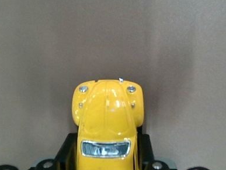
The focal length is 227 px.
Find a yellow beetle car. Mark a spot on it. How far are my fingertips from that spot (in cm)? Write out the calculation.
Where the fingertips would meet: at (109, 146), depth ≈ 16.4 cm
Yellow beetle car: at (106, 148), depth ≈ 13.1 cm
Forward = object depth - fingertip depth = 13.1 - 16.4 = -3.3 cm
Right of the fingertips ≈ 0.0 cm
Down from the fingertips ≈ -1.1 cm
Distance = √(forward² + right² + down²) = √((-3.3)² + 0.0² + (-1.1)²) = 3.5 cm
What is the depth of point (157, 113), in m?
0.157
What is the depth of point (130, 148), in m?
0.131
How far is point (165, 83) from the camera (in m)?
0.155
